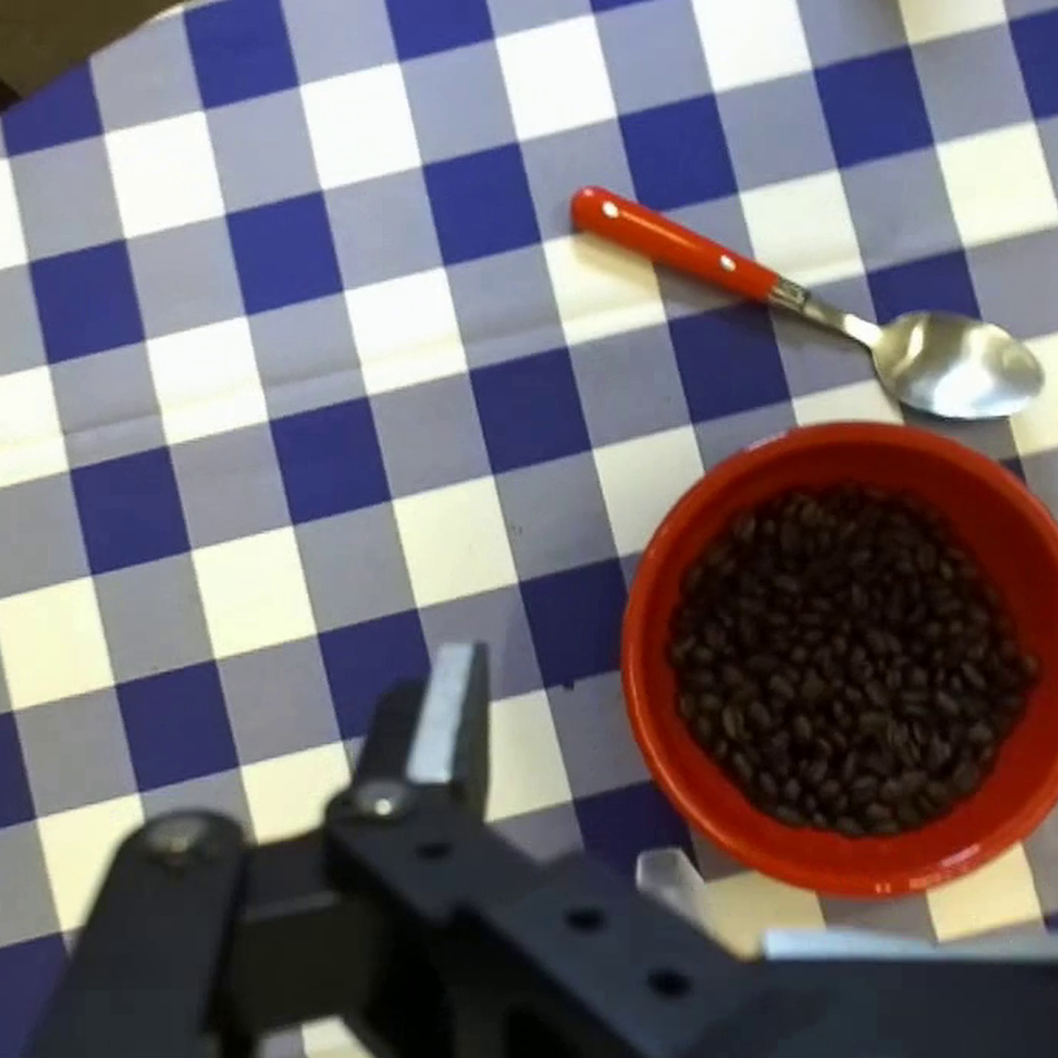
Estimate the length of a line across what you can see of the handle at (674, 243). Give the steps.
Physical span ~ 8.7 cm
Edge pixels: (572, 200), (776, 287)
Apparent span = sqrt((776 - 572)**2 + (287 - 200)**2) = 222 px
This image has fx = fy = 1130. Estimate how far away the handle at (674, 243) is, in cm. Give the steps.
Depth = focal length * physical span / apparent span = 1130 * 8.7 / 222 = 44.3 cm
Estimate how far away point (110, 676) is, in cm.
44.9
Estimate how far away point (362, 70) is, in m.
0.461
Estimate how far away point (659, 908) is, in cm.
9.2
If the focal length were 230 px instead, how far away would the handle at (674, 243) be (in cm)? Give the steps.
Depth = focal length * physical span / apparent span = 230 * 8.7 / 222 = 9.0 cm
